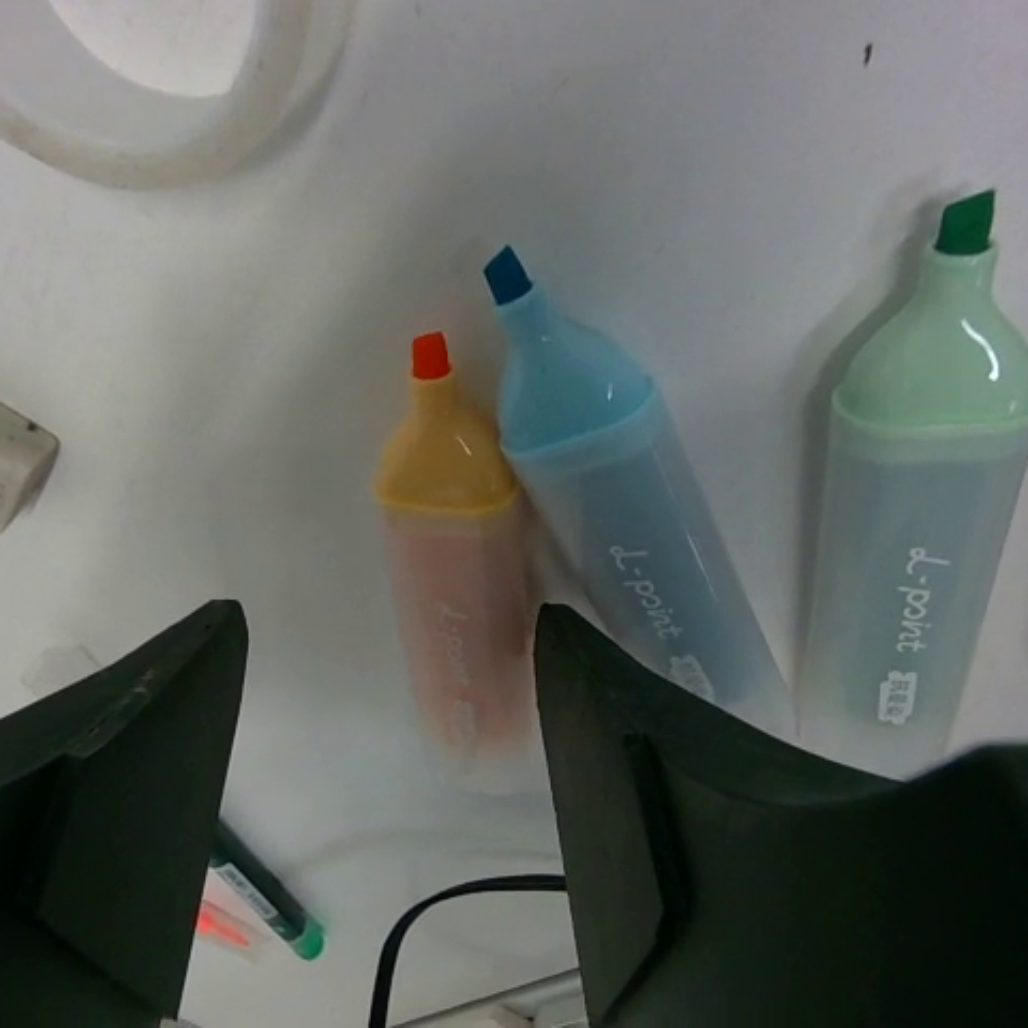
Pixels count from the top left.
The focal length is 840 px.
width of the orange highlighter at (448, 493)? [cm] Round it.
I'd say 2 centimetres.

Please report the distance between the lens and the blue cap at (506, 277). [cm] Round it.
Maybe 11 centimetres.

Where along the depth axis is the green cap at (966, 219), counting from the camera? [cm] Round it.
Depth: 9 centimetres.

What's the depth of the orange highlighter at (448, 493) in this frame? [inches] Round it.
Roughly 5 inches from the viewpoint.

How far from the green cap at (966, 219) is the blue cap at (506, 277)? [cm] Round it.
About 5 centimetres, straight-line.

